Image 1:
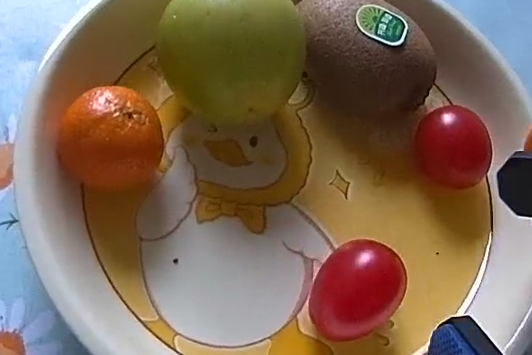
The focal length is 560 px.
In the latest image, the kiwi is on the right.
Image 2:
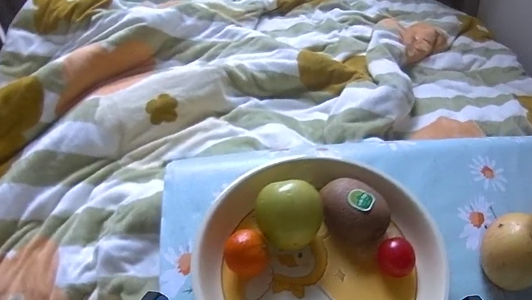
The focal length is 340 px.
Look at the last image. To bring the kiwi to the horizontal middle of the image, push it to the left.
